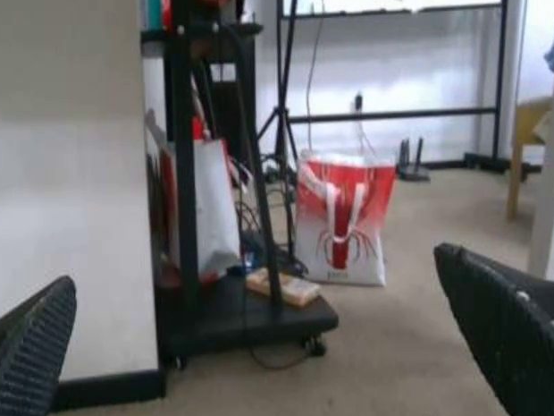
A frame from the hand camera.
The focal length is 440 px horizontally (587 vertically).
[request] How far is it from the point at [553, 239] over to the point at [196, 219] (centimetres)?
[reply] 72.3 centimetres
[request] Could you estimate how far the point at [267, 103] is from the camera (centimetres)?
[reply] 286.4 centimetres
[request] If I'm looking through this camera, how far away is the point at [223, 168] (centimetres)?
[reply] 109.0 centimetres
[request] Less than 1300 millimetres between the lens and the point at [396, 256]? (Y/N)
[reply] N
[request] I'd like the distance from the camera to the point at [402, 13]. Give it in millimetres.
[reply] 3110 millimetres
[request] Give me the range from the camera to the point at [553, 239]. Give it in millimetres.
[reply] 931 millimetres
